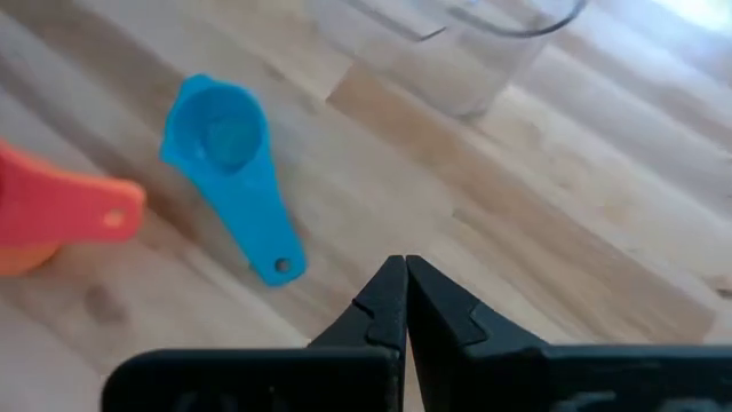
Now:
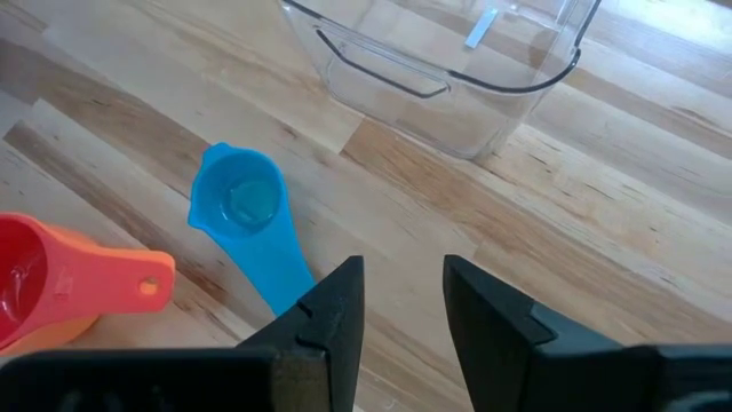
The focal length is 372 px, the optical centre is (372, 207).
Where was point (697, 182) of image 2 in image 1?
[676, 160]
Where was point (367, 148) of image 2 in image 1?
[355, 97]
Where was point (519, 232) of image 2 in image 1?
[501, 195]
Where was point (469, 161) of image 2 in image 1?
[458, 120]
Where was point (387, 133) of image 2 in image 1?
[377, 83]
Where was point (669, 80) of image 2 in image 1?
[663, 57]
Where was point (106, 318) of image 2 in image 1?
[69, 251]
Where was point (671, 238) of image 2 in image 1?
[646, 212]
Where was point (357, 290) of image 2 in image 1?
on the gripper
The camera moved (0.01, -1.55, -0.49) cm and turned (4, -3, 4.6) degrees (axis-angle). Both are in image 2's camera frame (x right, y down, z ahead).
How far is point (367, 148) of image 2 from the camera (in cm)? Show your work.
In image 1: (355, 97)
Lens distortion: small
Corrected for the turn = (355, 97) rotated by (-4, 3, -4.6) degrees = (367, 126)
Shift in y = 126 - 148 = -22 px
Pixels from centre = 126 - 207 = -81 px
Depth = (focal length × move down - pixels from centre × move ahead) / shift = (372 × (-1.55) - (-81) × (-0.49)) / (-22) = (-576.6 - 39.69) / (-22) = -616.29 / (-22) = 28.0 cm
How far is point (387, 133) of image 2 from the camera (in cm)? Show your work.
In image 1: (377, 83)
Lens distortion: small
Corrected for the turn = (377, 83) rotated by (-4, 3, -4.6) degrees = (387, 110)
Shift in y = 110 - 133 = -23 px
Pixels from centre = 110 - 207 = -97 px
Depth = (focal length × move down - pixels from centre × move ahead) / shift = (372 × (-1.55) - (-97) × (-0.49)) / (-23) = (-576.6 - 47.53) / (-23) = -624.13 / (-23) = 27.1 cm
